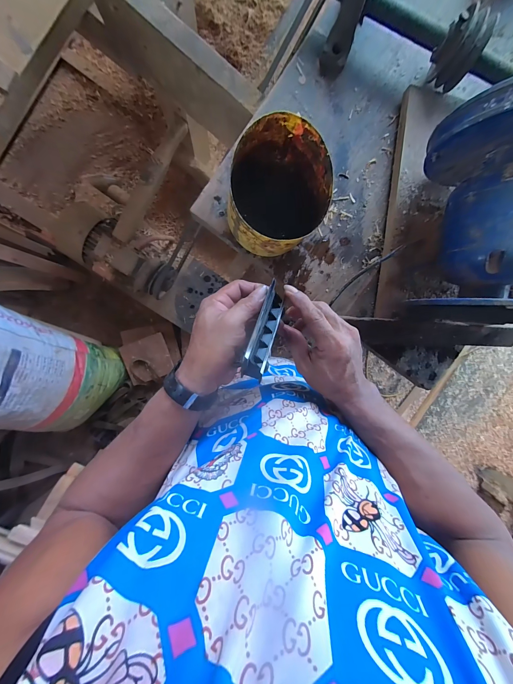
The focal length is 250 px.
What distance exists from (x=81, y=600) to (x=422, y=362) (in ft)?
2.227

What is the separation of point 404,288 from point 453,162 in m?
0.218

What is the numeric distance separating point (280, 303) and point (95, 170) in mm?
1413

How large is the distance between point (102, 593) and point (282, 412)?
22.1 cm

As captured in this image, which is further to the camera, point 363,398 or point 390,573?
point 363,398

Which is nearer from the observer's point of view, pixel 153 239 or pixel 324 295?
pixel 324 295

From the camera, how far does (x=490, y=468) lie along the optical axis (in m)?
1.510

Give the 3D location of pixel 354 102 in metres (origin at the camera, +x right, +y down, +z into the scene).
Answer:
(0.195, -0.480, 0.505)

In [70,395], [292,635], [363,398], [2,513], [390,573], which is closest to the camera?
[292,635]

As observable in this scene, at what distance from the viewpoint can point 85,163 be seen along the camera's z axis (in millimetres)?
1185

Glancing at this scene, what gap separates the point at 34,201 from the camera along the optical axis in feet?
3.881

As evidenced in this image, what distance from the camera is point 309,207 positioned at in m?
0.500

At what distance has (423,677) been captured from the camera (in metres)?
0.140

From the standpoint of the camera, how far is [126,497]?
289 millimetres

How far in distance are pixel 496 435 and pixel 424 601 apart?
1946 millimetres

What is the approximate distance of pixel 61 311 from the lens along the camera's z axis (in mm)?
1260

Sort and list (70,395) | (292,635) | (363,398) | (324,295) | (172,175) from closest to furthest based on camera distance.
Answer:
(292,635), (363,398), (324,295), (70,395), (172,175)

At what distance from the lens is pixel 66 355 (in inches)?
39.18

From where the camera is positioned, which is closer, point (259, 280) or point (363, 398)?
point (363, 398)

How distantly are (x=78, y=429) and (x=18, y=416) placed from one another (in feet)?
2.007

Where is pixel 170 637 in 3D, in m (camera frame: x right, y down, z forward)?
(-0.045, 0.154, 0.131)

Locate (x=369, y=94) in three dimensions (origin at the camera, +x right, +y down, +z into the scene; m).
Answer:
(0.226, -0.497, 0.506)

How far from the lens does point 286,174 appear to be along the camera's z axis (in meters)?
0.466
